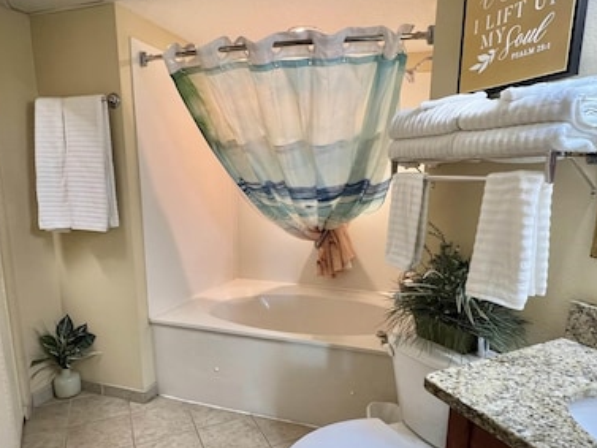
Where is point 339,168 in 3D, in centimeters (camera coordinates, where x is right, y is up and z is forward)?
(19, 24, 193)

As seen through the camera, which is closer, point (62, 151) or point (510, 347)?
point (510, 347)

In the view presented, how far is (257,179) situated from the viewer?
2064 mm

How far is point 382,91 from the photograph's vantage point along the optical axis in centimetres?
180

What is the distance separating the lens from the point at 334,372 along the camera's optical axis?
196cm

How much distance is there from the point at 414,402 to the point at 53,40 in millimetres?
2392

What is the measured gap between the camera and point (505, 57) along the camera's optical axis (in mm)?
1314

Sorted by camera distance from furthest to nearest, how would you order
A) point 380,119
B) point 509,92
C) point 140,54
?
point 140,54
point 380,119
point 509,92

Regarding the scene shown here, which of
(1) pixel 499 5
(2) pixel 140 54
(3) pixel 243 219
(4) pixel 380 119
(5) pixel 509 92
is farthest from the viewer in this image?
(3) pixel 243 219

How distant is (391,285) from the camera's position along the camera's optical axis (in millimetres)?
2828

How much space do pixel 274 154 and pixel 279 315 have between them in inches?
54.1

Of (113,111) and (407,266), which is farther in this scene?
(113,111)

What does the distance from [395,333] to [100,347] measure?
70.2 inches

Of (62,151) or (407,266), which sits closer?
(407,266)

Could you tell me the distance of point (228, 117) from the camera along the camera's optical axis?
200 cm

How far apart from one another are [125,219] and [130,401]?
1067 mm

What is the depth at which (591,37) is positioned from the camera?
1.11m

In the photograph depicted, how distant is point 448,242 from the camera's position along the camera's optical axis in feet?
4.96

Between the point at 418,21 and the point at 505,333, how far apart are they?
1655mm

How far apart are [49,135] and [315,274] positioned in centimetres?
187

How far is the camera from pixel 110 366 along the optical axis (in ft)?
7.66

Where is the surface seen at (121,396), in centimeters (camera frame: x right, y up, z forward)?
(-104, -103, 234)

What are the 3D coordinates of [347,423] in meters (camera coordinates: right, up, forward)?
(0.18, -0.74, 1.43)
